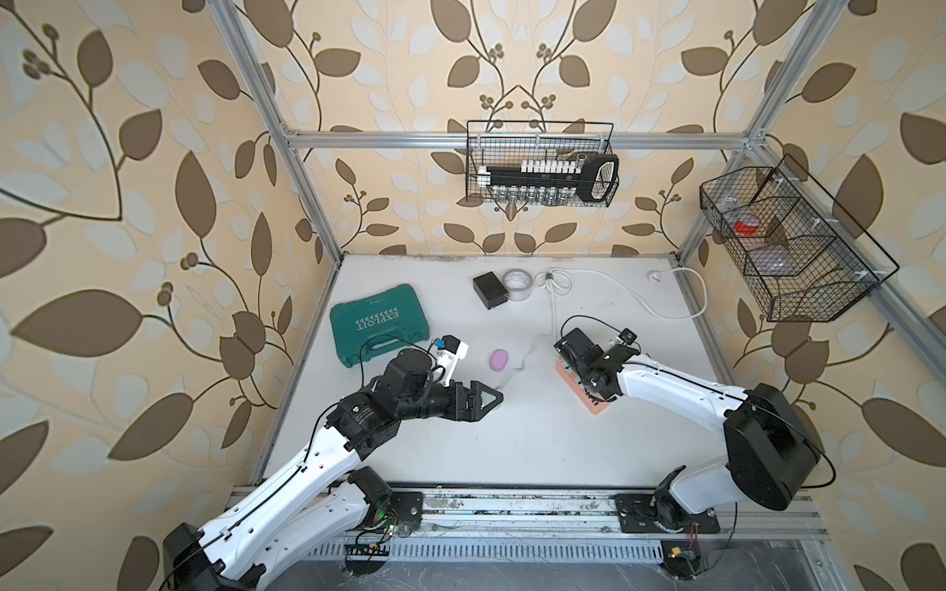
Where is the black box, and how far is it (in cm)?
(493, 293), 107.9 cm
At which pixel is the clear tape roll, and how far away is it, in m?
(519, 283), 1.148 m
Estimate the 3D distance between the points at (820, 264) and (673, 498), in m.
0.534
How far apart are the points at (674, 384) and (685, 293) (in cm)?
71.5
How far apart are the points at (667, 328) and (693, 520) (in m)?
0.509
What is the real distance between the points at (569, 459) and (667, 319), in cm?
50.5
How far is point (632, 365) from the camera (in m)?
0.599
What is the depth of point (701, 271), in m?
1.173
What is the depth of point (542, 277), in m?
1.148
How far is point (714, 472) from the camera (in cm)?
53.2
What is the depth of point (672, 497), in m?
0.642
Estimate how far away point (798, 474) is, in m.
0.445
